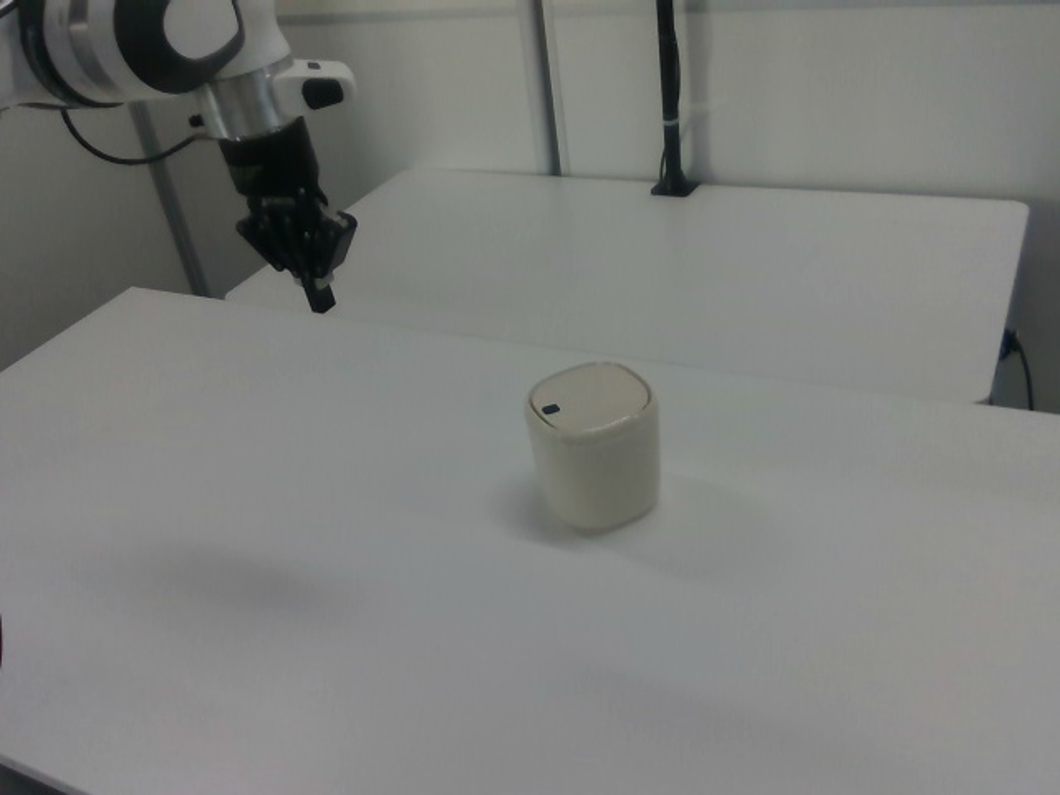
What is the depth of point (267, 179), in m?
0.849
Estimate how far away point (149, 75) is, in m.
0.714
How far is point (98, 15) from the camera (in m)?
0.696
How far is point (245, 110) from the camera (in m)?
0.812
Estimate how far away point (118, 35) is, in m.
0.694
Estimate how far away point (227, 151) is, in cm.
84.6
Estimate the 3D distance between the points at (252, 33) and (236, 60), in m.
0.025
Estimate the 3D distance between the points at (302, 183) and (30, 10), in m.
0.234
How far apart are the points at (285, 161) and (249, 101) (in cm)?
5.8
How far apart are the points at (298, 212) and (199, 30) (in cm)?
19.1
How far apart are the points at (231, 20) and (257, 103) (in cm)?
7.5
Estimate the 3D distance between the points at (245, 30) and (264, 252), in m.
0.213
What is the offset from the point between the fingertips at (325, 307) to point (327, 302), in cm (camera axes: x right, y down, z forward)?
0.5, -0.3, -1.7
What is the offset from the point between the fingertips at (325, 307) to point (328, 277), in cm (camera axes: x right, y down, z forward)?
0.7, -2.6, -2.1
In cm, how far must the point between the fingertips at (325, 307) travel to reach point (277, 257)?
6.4
